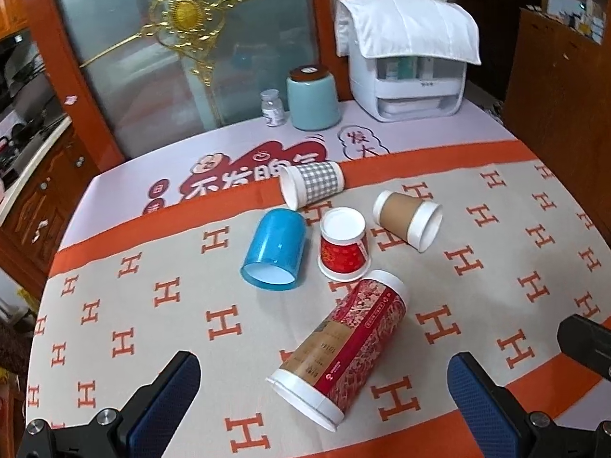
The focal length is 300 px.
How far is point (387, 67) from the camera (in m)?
0.520
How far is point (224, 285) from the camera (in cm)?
41.8
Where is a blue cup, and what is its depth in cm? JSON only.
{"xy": [276, 251], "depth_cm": 37.0}
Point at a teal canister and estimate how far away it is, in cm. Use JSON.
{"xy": [312, 99], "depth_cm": 56.2}
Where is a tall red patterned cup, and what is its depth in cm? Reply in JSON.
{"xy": [346, 345], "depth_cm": 27.6}
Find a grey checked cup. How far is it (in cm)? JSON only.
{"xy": [315, 182], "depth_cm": 44.6}
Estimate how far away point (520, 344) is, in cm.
32.5
